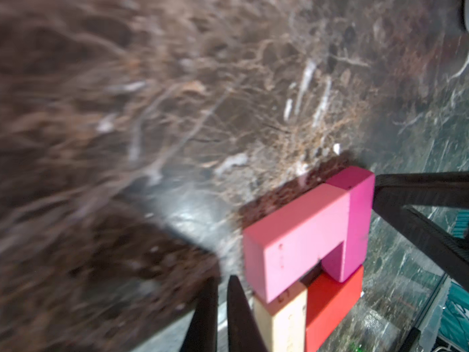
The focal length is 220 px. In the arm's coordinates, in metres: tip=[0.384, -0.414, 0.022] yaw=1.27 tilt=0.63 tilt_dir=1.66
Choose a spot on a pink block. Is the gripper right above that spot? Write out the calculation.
Pink block: at (293, 240)
Spot straight below the gripper: (215, 282)
Gap right in the picture: about 0.030 m
Gap up in the picture: about 0.018 m
Picture right, in the arm's axes = (cos(yaw), sin(yaw)) = (cos(1.27), sin(1.27)) = (0.296, 0.955)
Picture up, in the arm's axes = (-sin(yaw), cos(yaw)) = (-0.955, 0.296)
Move = gap right * picture right + gap up * picture up = 0.030 * (0.296, 0.955) + 0.018 * (-0.955, 0.296) = (-0.008, 0.034) m
New position = tip + move = (0.384, -0.414) + (-0.008, 0.034) = (0.376, -0.380) m
Distance to move = sqrt((-0.008)^2 + 0.034^2) = 0.035 m
Lined up (within 0.02 m)? 0.035 >= 0.02, so no
